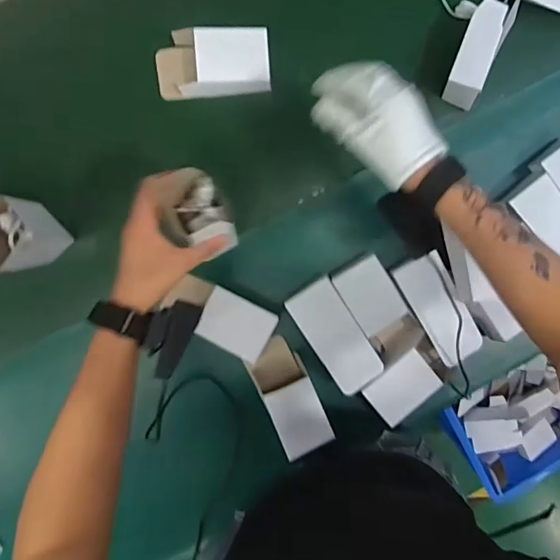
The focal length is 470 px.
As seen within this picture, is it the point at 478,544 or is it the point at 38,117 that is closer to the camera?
the point at 478,544

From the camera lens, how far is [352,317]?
59.3cm

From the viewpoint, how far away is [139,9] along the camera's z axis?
0.686 meters

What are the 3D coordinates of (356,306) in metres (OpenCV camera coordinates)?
(0.100, 0.032, 0.592)

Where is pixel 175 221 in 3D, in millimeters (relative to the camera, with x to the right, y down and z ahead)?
(-96, -57, 453)

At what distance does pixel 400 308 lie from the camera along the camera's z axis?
1.952ft

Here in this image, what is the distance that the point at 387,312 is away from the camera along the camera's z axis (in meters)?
0.595

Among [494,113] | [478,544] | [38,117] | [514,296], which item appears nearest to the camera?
[514,296]

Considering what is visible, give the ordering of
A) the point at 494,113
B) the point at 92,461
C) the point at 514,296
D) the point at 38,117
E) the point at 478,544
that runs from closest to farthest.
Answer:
the point at 514,296 < the point at 92,461 < the point at 478,544 < the point at 494,113 < the point at 38,117

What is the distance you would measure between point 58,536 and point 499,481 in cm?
96.3

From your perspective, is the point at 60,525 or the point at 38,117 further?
the point at 38,117

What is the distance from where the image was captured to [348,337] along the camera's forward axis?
0.596 meters

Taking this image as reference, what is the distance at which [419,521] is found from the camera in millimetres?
532

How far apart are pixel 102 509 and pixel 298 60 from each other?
2.144 ft

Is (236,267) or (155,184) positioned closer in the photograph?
(155,184)

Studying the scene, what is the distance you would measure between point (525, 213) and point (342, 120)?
1.001 ft

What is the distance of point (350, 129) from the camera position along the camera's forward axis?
41.2 centimetres

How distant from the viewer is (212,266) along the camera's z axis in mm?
616

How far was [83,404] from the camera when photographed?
42.7cm

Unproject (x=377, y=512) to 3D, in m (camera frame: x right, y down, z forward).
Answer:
(0.115, 0.267, 0.556)

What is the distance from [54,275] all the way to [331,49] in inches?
21.65

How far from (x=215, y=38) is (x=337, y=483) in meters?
0.560

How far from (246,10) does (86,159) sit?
0.337 meters
